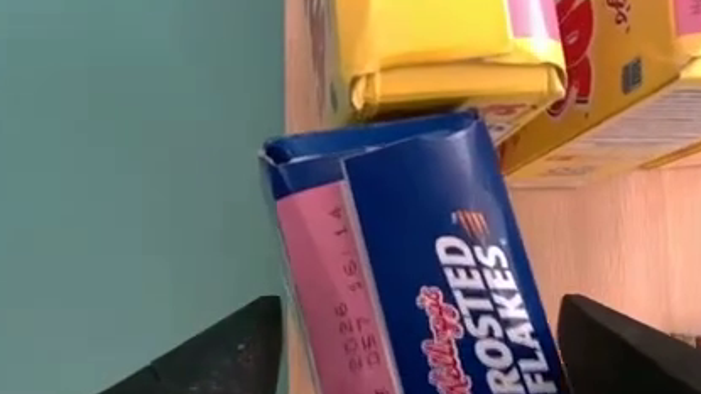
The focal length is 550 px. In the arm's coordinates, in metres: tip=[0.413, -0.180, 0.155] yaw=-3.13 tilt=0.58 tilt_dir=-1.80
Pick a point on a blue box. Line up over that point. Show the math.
Blue box: at (428, 337)
Going straight down, the gripper lands at: (435, 325)
Offset right in the image ~ -0.007 m
Offset up in the image ~ -0.003 m
Image right, in the arm's axes = (cos(yaw), sin(yaw)) = (cos(-3.13), sin(-3.13)) = (-1.000, -0.012)
Image up, in the arm's axes = (-sin(yaw), cos(yaw)) = (0.012, -1.000)
Move = offset right * image right + offset up * image up = -0.007 * (-1.000, -0.012) + (-0.003) * (0.012, -1.000) = (0.007, 0.003) m
Goal = tip + move = (0.413, -0.180) + (0.007, 0.003) = (0.420, -0.177) m
Distance to move = sqrt(0.007**2 + 0.003**2) = 0.008 m
Lined up before the move (within 0.02 m)? 0.008 < 0.02, so yes
